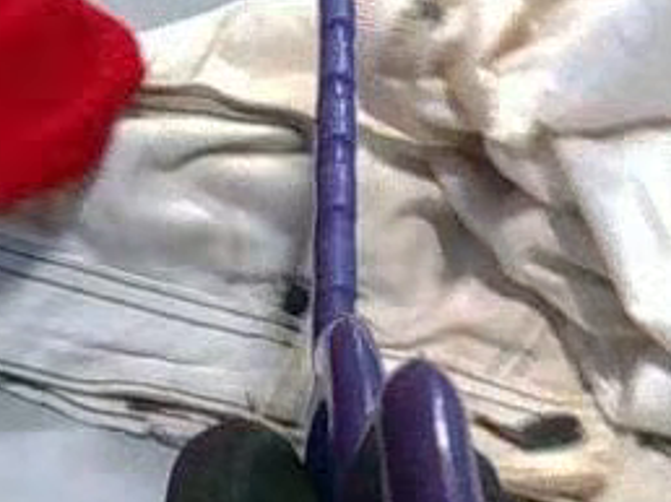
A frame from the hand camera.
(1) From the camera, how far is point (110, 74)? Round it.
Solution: About 27 centimetres
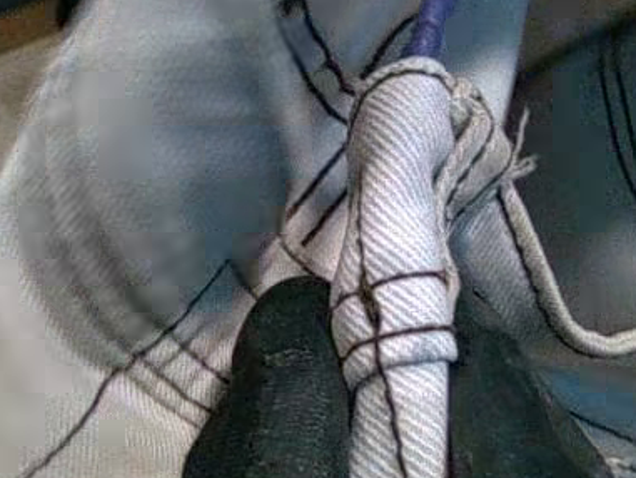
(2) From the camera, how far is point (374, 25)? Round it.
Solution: About 10 centimetres
